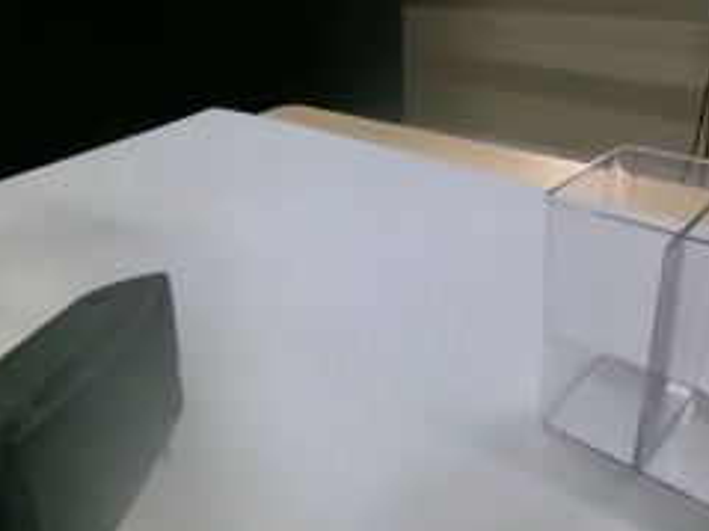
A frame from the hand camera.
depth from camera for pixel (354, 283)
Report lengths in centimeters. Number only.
36.5
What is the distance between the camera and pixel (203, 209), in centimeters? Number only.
47.5
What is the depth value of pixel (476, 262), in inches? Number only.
14.6
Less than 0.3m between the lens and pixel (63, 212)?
No.
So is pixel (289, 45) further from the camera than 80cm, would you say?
Yes.
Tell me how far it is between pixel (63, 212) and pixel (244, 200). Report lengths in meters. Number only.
0.136
